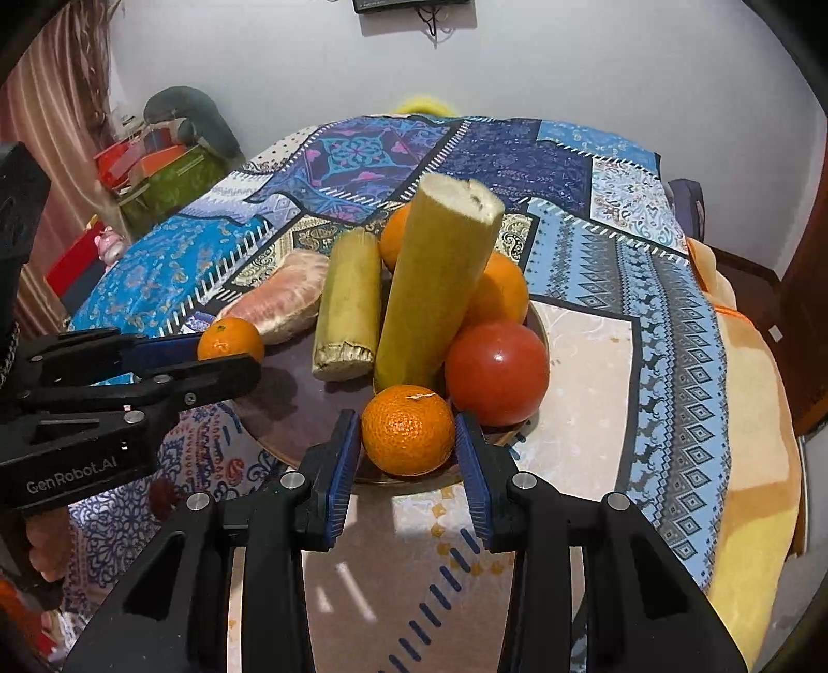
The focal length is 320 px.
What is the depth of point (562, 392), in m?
0.164
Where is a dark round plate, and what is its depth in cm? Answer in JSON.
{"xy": [290, 394], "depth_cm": 17.3}
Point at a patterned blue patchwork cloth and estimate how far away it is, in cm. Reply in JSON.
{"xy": [647, 289], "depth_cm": 20.1}
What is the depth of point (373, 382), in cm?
17.2
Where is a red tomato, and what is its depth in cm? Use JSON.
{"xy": [497, 369], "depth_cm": 12.4}
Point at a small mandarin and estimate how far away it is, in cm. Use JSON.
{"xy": [408, 430], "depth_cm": 11.0}
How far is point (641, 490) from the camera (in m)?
0.119
